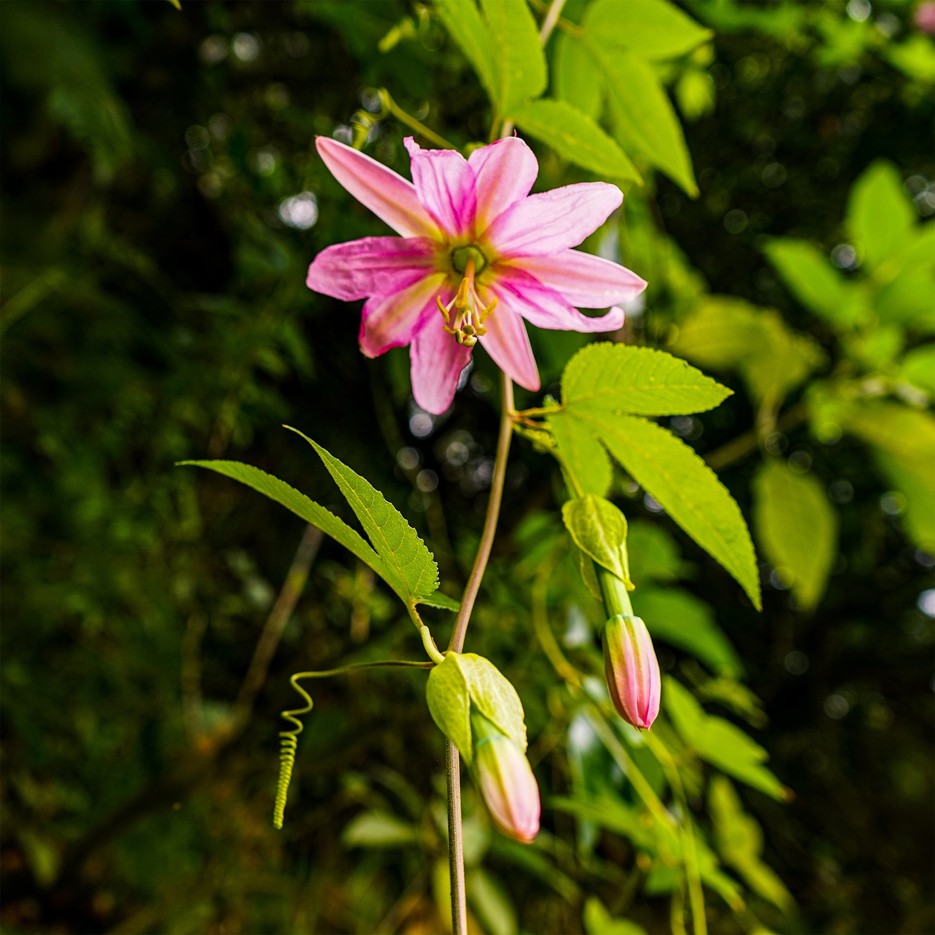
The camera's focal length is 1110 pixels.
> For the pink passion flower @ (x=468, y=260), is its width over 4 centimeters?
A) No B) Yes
B
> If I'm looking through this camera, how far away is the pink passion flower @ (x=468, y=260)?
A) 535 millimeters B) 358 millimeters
B
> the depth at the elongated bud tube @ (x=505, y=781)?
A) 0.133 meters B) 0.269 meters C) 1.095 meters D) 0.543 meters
B
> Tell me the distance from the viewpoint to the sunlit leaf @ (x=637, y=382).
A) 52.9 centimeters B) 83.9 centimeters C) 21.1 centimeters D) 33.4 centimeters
D
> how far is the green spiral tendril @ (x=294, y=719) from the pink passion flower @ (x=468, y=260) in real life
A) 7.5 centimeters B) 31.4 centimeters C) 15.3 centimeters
C
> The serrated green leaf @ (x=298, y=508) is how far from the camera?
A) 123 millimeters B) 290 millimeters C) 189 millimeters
B
